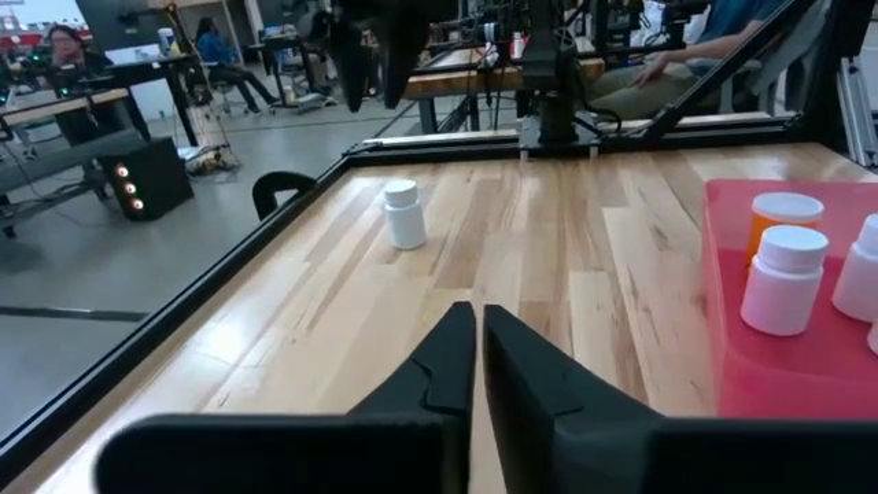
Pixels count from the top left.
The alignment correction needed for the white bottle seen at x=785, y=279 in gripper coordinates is 22 cm to the right and 6 cm down.
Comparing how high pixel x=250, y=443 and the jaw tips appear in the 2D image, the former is lower.
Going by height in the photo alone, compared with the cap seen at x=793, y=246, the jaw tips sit lower.
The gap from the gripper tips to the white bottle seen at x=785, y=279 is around 29 cm.
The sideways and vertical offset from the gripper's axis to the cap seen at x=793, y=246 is 22 cm to the right and 4 cm down.
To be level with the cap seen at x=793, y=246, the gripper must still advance 18 cm.
